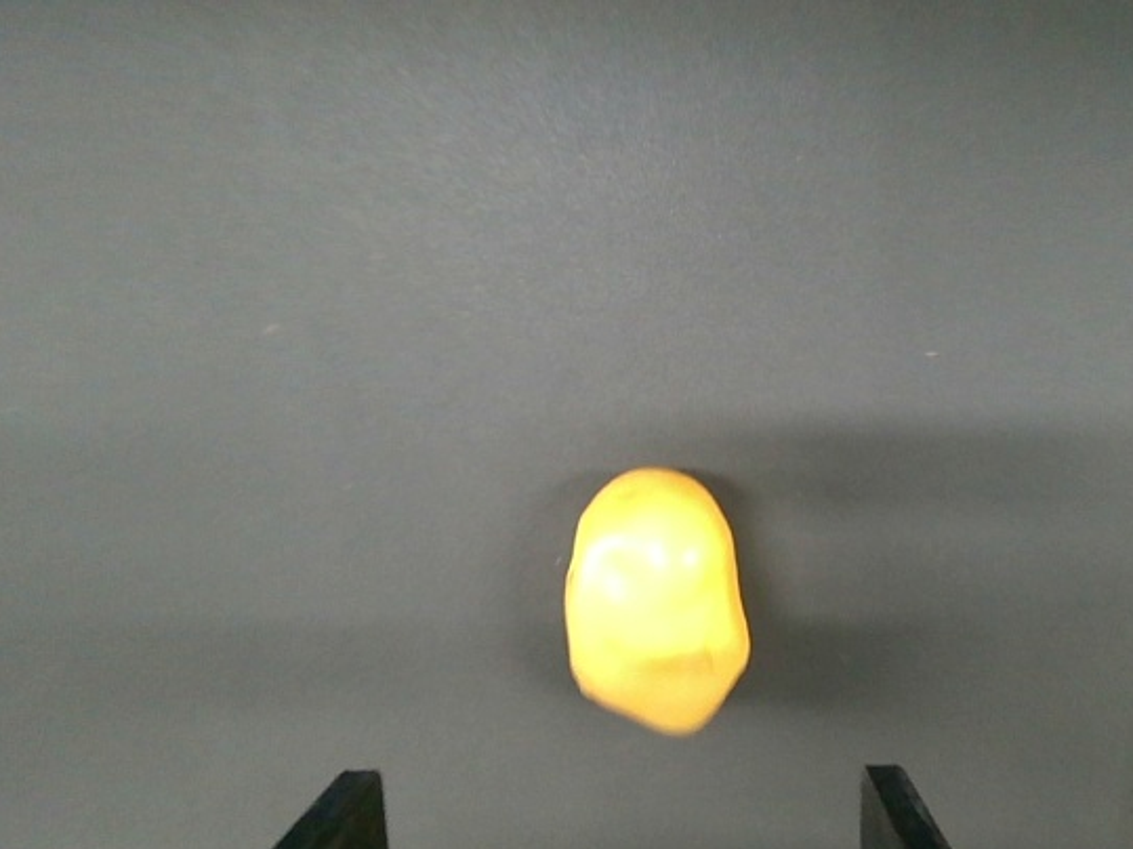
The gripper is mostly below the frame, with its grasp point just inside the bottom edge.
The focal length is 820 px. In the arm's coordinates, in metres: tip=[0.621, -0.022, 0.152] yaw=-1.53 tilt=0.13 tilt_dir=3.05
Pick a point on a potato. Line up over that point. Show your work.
Potato: at (654, 599)
Spot straight below the gripper: (650, 635)
Offset right in the image ≈ 0.001 m
Offset up in the image ≈ 0.012 m
Image right, in the arm's axes = (cos(yaw), sin(yaw)) = (cos(-1.53), sin(-1.53)) = (0.041, -0.999)
Image up, in the arm's axes = (-sin(yaw), cos(yaw)) = (0.999, 0.041)
Move = offset right × image right + offset up × image up = 0.001 × (0.041, -0.999) + 0.012 × (0.999, 0.041) = (0.012, -0.001) m
Goal = tip + move = (0.621, -0.022) + (0.012, -0.001) = (0.633, -0.023) m
Distance to move = √(0.012² + (-0.001)²) = 0.012 m
Lined up already (within 0.02 m)? 0.012 < 0.02, so yes
